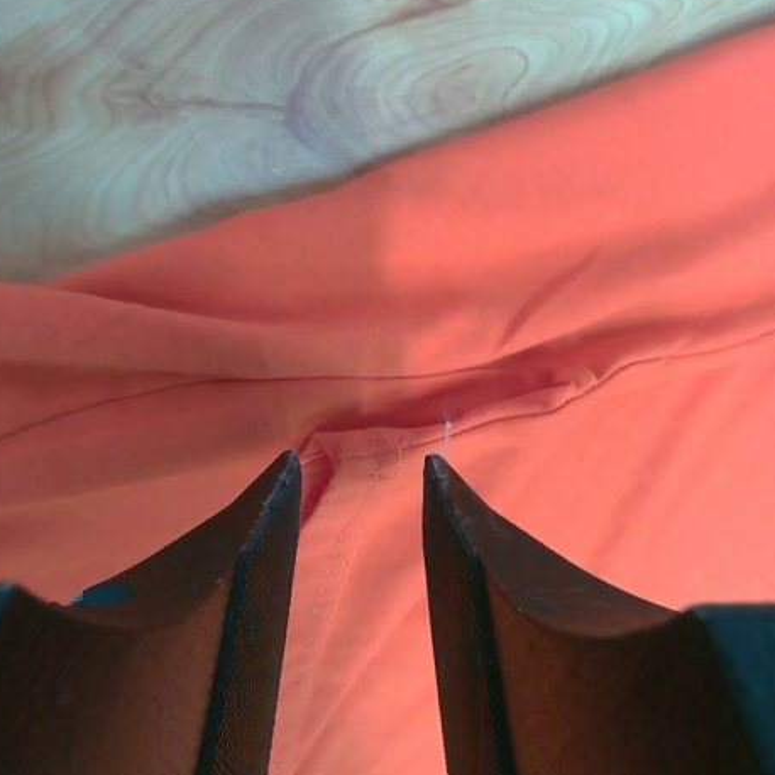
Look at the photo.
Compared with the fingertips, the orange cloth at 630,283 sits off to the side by 7.8 cm to the right.
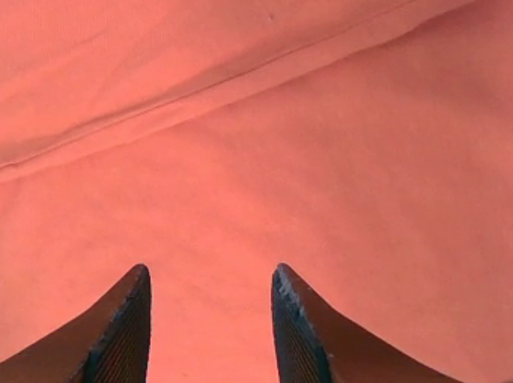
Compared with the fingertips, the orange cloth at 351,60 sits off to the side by 4.9 cm to the right.
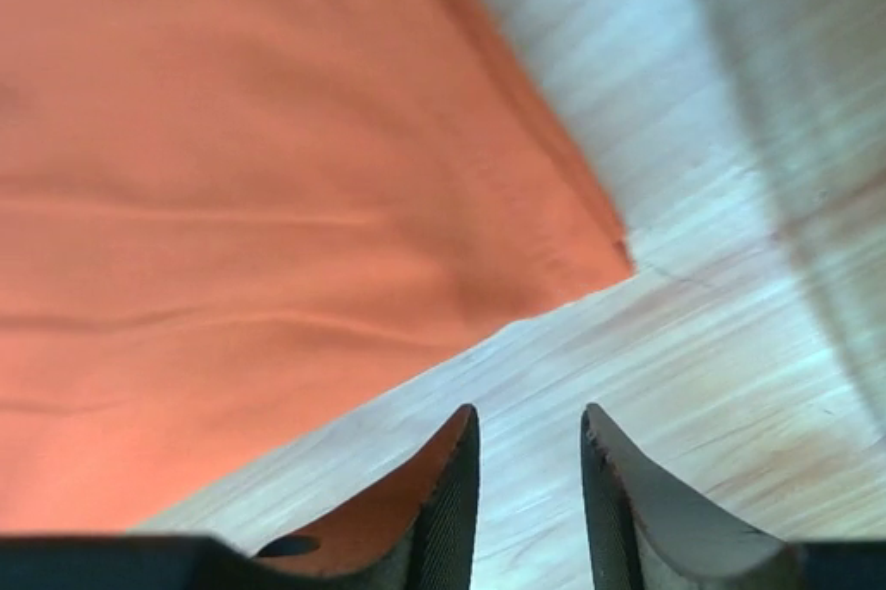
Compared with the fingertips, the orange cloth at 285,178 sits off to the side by 5.2 cm to the left.
